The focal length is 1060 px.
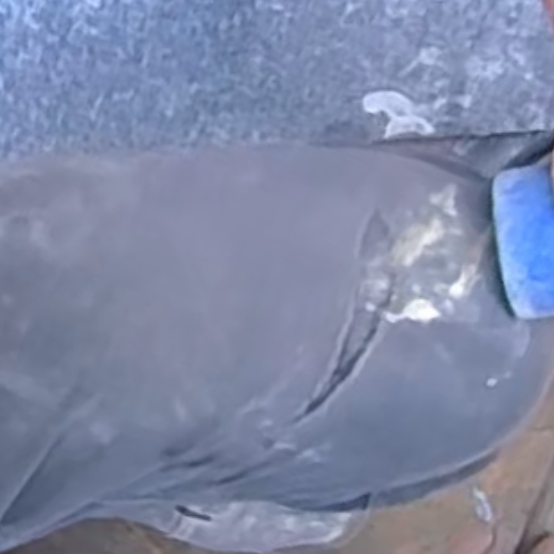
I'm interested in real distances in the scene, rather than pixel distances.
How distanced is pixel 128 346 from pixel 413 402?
0.289 feet

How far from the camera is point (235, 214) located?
12.89 inches

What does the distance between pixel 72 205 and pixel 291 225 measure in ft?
0.25

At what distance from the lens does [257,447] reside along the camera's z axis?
32.4cm

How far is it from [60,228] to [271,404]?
9.1cm

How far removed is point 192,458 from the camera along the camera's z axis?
333mm

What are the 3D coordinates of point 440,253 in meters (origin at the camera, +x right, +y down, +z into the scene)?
(0.047, -0.007, 0.312)

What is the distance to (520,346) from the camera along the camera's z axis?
317mm

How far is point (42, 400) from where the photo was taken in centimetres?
34.1

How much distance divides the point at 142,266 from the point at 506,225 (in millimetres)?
109

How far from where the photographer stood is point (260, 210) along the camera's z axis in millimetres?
326

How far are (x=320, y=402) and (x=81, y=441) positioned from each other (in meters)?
0.09

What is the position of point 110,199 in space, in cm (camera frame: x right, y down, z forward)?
(-5.4, -2.5, 34.2)

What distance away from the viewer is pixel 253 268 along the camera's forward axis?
317 mm

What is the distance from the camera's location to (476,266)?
12.30 inches

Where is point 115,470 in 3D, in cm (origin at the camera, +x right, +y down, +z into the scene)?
(-5.3, 6.4, 34.3)

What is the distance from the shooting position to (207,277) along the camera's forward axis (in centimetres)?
32.0

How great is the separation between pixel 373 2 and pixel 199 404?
58.3 centimetres
